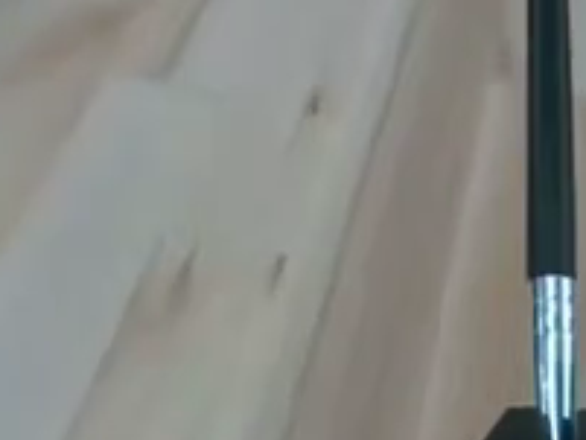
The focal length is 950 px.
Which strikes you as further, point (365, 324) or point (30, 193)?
point (30, 193)

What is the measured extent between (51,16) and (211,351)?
0.563ft

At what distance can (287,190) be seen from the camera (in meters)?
0.309

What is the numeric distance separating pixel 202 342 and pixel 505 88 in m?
0.147

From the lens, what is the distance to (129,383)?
26.2cm

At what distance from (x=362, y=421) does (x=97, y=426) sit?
0.067m

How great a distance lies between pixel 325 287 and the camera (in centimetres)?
28.1

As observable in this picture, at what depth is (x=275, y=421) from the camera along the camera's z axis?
25.0 centimetres

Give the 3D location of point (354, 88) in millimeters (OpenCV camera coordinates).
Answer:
(23, -46, 343)

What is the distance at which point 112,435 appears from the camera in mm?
252

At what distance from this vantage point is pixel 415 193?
0.999ft

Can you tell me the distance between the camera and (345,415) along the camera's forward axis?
0.249 m

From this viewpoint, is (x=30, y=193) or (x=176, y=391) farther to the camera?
(x=30, y=193)

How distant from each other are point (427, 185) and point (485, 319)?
2.27 inches

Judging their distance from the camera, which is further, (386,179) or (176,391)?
(386,179)

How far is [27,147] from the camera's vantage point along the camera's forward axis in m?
0.331

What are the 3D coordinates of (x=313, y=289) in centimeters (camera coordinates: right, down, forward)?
(0.7, 2.1, 28.0)

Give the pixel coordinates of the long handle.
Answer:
(546, 21)
